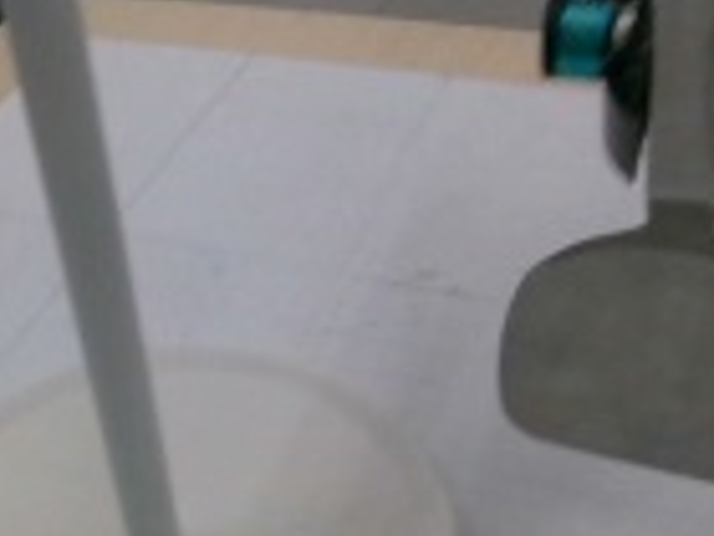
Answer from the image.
- Check the photo: how much farther is the point at (451,395) than the point at (706,288)? In inches, please.
- 6.6 in
- Report the depth value at the point at (415,94). In inches, please.
- 25.7 in
- Identify whichever of the point at (73,288) and the point at (339,171) lies farther from the camera.
- the point at (339,171)
- What's the distance to the point at (221,472) from the camera position? In inches, please.
- 16.1 in
- If you measured straight from the point at (221,472) to the point at (73,288) with a ruler, what would you get? In inches, please.
- 5.0 in
